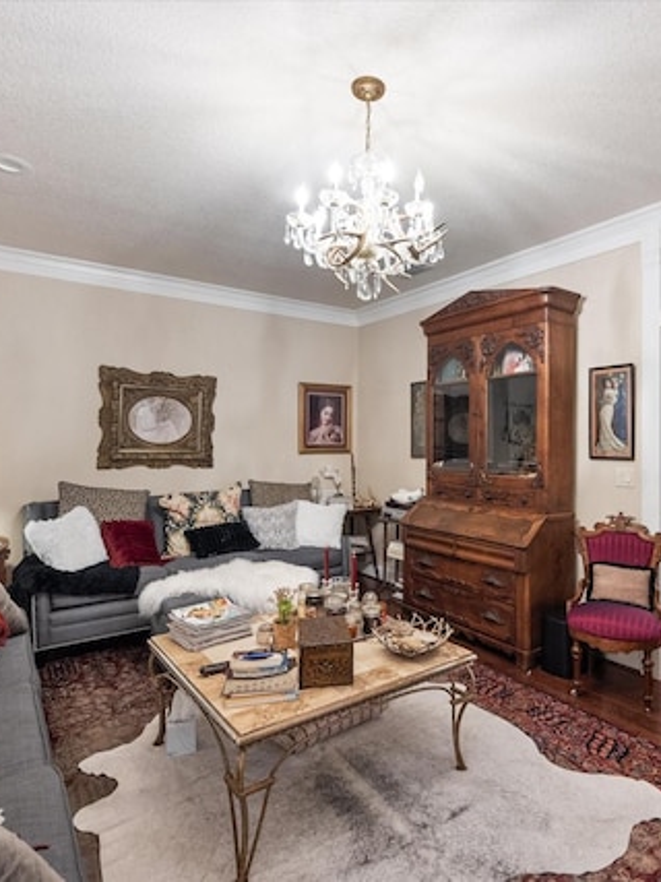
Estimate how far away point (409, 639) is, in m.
2.38
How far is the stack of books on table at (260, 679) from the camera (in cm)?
204.2
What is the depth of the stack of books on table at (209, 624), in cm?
248.2
